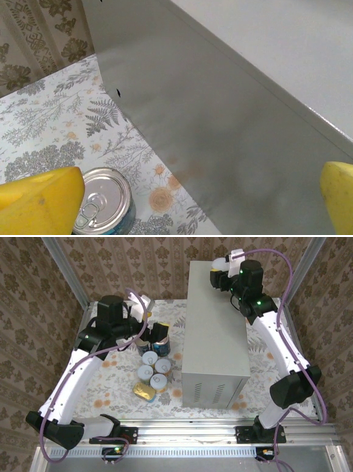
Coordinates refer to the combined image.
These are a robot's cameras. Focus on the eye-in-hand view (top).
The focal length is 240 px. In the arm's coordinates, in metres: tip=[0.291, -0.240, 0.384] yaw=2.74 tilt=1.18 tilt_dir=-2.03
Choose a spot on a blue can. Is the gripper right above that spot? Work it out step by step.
Blue can: at (104, 204)
Going straight down, the gripper lands at: (196, 190)
Gap right in the image ≈ -0.094 m
Gap up in the image ≈ 0.056 m (as if seen from straight overhead; perspective puts the point's pixel below the landing spot)
Image right, in the arm's axes = (cos(yaw), sin(yaw)) = (cos(2.74), sin(2.74)) = (-0.920, 0.391)
Image up, in the arm's axes = (-sin(yaw), cos(yaw)) = (-0.391, -0.920)
Move = gap right · image right + gap up · image up = -0.094 · (-0.920, 0.391) + 0.056 · (-0.391, -0.920) = (0.065, -0.088) m
New position = tip + move = (0.291, -0.240) + (0.065, -0.088) = (0.356, -0.328) m
Length of the move = √(0.065² + (-0.088)²) = 0.109 m
Lined up (within 0.02 m)? 0.109 ≥ 0.02, so no
